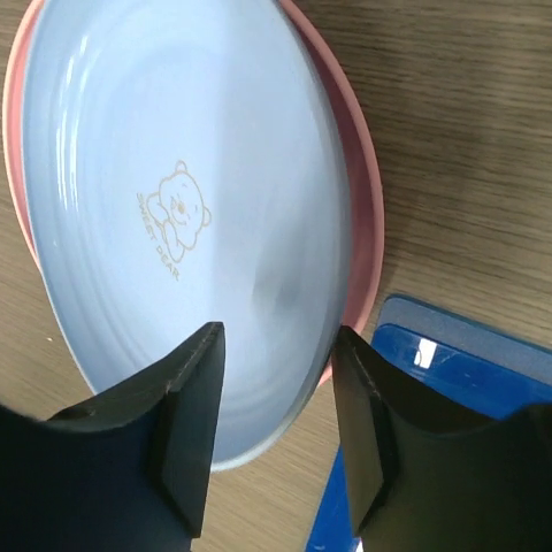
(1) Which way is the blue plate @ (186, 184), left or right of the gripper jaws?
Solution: Left.
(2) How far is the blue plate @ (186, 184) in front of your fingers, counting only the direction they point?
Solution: 6.4 centimetres.
